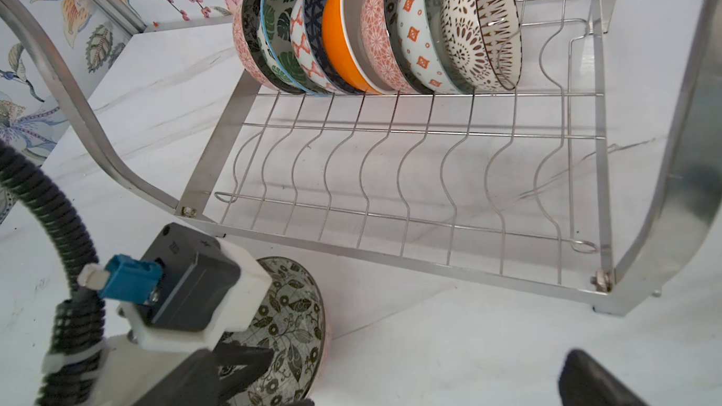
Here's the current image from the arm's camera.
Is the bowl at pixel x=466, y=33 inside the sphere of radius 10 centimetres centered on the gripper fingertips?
nope
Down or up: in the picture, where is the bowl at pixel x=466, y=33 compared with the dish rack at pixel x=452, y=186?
up
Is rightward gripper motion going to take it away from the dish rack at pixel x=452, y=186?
nope
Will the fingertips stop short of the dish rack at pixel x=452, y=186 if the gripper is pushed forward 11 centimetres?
yep
